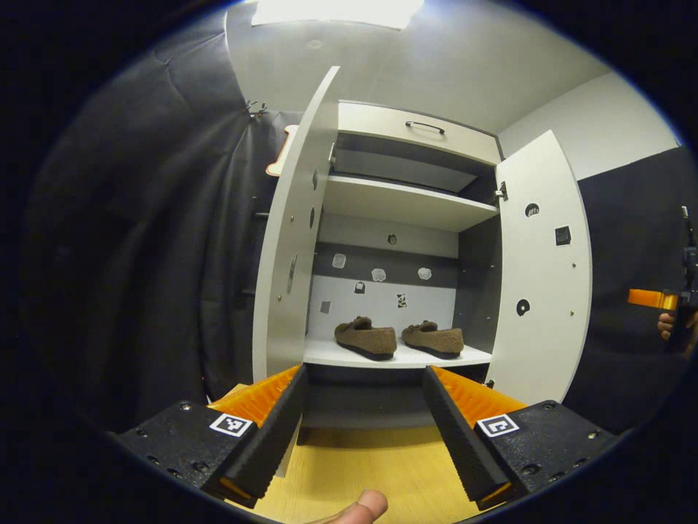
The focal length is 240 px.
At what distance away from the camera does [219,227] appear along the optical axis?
74.9cm

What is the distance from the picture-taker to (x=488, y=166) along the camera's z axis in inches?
21.27

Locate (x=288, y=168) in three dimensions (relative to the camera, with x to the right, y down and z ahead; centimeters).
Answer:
(-6.5, -11.1, 22.1)

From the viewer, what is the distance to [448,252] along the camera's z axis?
75.1 cm

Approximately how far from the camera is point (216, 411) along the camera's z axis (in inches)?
2.68

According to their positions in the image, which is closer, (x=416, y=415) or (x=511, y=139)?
(x=416, y=415)

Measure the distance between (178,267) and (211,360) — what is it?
1.287 ft

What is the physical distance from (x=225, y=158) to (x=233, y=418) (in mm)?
972

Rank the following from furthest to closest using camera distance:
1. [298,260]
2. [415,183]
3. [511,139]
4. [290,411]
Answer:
1. [511,139]
2. [415,183]
3. [298,260]
4. [290,411]

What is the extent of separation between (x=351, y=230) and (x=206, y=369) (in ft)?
2.562

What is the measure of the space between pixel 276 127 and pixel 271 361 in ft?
3.438

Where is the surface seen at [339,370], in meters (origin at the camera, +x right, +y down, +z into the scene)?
(-0.035, 0.397, 0.681)

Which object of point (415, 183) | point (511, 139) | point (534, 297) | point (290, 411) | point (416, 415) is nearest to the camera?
point (290, 411)

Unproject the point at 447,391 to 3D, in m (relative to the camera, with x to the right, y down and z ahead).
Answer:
(0.052, 0.079, 0.099)

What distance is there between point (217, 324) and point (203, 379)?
264mm

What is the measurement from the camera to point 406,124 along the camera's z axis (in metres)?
0.525

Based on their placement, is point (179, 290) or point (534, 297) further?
point (179, 290)

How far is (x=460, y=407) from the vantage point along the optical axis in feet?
0.266

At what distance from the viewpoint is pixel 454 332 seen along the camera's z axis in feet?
1.518

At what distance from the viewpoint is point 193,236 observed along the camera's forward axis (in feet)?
2.129

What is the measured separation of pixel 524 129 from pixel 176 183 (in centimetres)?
219.7

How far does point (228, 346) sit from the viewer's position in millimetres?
724
